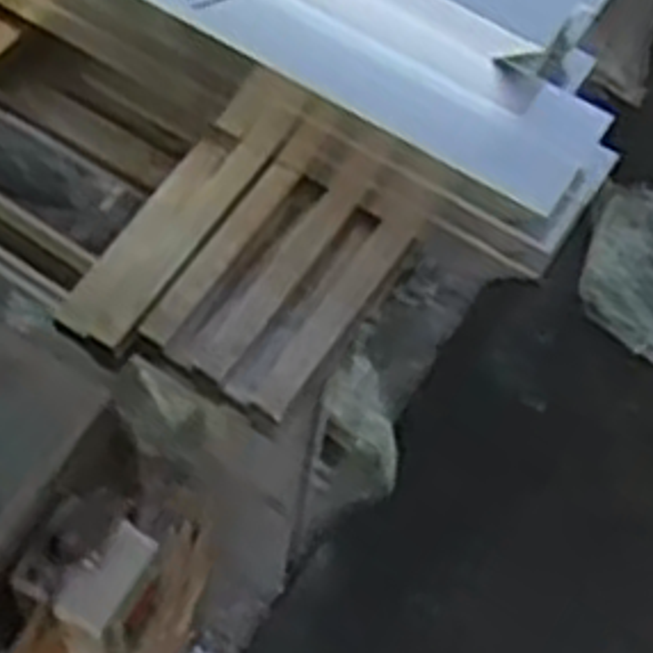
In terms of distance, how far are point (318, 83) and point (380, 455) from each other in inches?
23.33

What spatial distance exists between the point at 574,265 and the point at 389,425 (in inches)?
11.03

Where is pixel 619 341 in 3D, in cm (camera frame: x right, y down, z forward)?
(29.5, 1.4, 148.3)

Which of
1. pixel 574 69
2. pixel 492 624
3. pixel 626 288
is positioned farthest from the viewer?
pixel 626 288

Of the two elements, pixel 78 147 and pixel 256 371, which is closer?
pixel 256 371

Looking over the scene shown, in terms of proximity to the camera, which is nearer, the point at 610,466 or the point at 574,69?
the point at 574,69

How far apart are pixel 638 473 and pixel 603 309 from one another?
180mm

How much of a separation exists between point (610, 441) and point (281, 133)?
2.217 feet

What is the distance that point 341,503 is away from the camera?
1.34 meters

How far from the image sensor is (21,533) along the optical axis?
1.969ft

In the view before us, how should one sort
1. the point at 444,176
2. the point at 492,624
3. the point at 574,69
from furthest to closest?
1. the point at 492,624
2. the point at 574,69
3. the point at 444,176

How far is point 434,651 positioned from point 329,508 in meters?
0.16

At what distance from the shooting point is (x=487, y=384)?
1.43 metres

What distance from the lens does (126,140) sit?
3.085 ft

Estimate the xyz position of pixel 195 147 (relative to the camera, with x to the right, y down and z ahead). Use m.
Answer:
(-0.083, -0.114, 0.913)

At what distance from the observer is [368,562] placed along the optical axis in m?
1.33

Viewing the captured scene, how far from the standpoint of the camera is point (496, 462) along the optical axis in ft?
4.55

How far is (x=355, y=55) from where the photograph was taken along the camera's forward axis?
0.82m

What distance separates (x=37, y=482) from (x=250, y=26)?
331mm

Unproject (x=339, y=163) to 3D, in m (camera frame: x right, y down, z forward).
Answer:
(0.007, -0.097, 0.857)

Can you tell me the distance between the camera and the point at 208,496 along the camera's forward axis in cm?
135.8

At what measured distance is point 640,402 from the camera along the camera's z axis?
1.46 meters

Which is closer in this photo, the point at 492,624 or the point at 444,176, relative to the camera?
the point at 444,176
